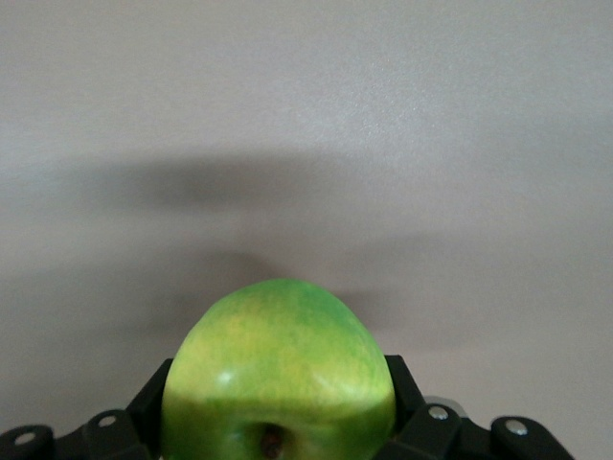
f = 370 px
Question: What's the range from the camera to the surface at (175, 184)? I need it in centimetres. Tell me briefly.
Answer: Around 21.3cm.

Question: quick q: the surface at (582, 253) farther from cam than the surface at (81, 114)? True or false?
Answer: True.

Question: How much depth separates the surface at (326, 348) from the surface at (383, 169)? I need it in centimetres. Tell me briefly.
Answer: By about 10.4cm.

Question: is the surface at (367, 264) closer than 50cm to the camera
True or false?
Answer: True.

Question: Compute the depth of the surface at (182, 95) in camera coordinates. I need it in centimetres. Tell me briefly.
Answer: It's about 20.3cm away.

Question: Please give distance of the surface at (582, 253) from the surface at (175, 184). I need it in centimetres. Tell me briefly.
Answer: It comes to 25.5cm.

Question: What's the 3D distance the surface at (383, 169) to the surface at (182, 95)? I need it in centimetres. Tell me briefly.
Answer: Roughly 12.0cm in a straight line.

